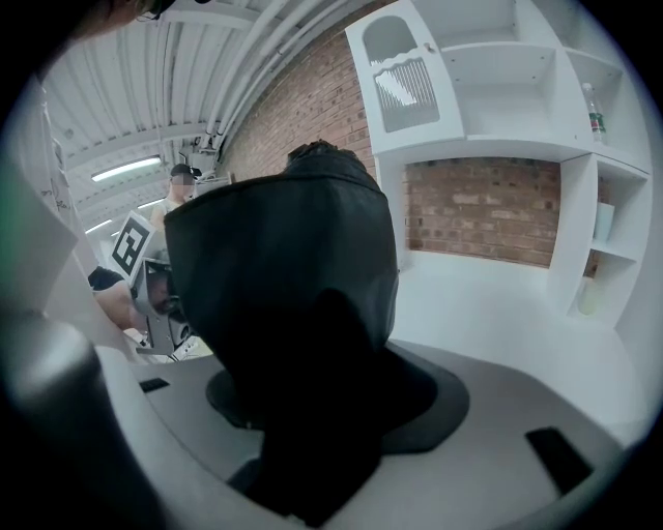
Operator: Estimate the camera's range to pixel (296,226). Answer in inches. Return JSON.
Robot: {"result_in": 2.6}
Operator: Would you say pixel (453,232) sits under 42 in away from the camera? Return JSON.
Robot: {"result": true}
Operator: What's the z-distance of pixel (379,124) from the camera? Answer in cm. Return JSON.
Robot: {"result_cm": 41.1}
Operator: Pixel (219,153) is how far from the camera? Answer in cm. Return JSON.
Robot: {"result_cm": 221.4}
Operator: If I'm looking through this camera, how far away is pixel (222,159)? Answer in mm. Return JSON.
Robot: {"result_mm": 2452}
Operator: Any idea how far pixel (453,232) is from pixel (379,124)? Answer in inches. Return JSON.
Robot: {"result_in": 22.4}
